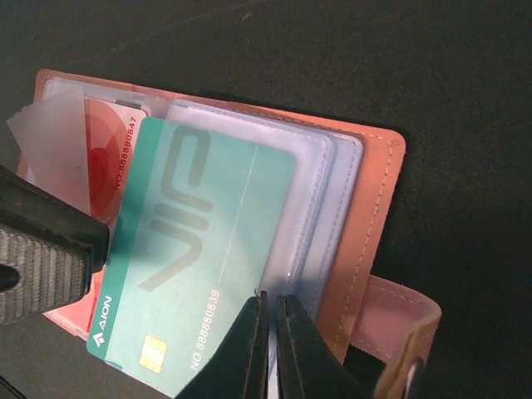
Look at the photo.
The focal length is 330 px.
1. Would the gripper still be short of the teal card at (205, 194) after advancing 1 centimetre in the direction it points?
Yes.
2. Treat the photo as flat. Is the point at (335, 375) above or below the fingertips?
Below.
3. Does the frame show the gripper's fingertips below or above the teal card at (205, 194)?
Below.
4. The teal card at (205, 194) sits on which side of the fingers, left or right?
Left.
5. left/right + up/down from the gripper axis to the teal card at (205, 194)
Left by 2.1 cm and up by 2.9 cm.
